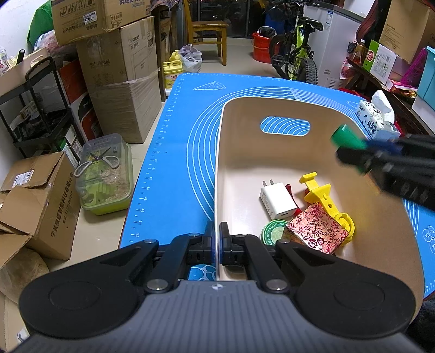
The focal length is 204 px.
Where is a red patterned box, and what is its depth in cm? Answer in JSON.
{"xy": [318, 231], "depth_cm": 20.1}
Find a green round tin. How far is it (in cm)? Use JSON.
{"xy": [271, 231], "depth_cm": 23.9}
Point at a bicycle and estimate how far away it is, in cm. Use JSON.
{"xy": [296, 56], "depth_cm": 88.6}
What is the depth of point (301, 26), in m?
0.73
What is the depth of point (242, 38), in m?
2.66
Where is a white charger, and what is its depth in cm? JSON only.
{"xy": [277, 201], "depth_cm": 26.4}
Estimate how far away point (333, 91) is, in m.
0.58
